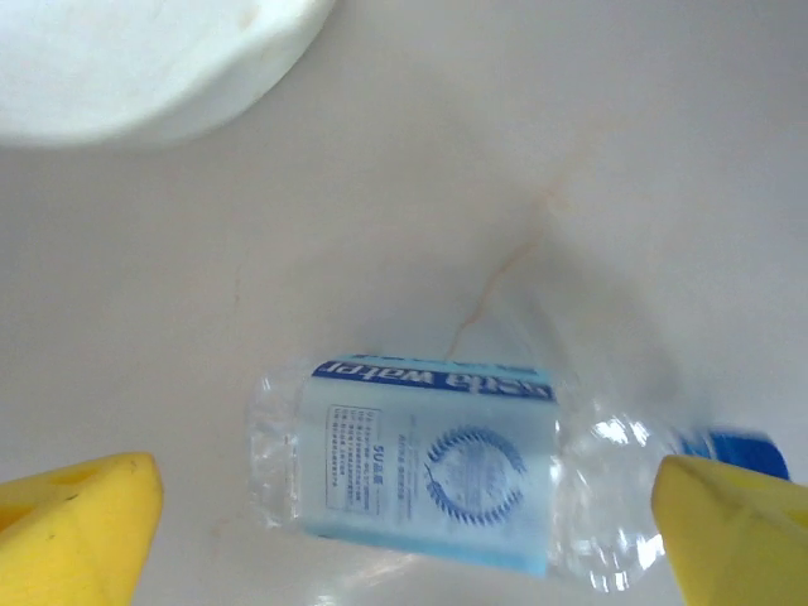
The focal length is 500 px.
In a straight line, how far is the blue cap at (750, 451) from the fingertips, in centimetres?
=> It's 10.7 centimetres.
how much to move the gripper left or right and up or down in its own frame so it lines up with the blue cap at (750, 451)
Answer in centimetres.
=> It's 9.7 centimetres to the right and 2.8 centimetres down.
